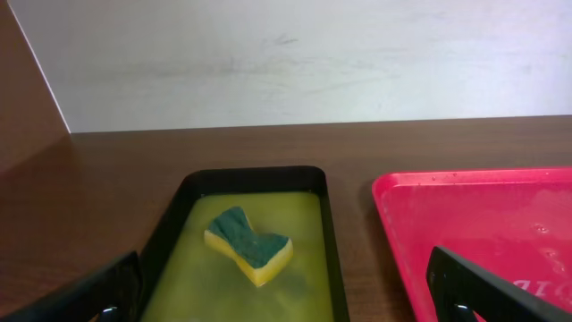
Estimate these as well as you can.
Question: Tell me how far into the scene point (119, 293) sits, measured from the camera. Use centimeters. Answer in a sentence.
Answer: As far as I can tell, point (119, 293) is 8.3cm from the camera.

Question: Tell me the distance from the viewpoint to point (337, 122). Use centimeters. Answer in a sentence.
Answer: The depth of point (337, 122) is 62.6cm.

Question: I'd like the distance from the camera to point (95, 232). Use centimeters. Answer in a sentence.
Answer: As far as I can tell, point (95, 232) is 36.4cm from the camera.

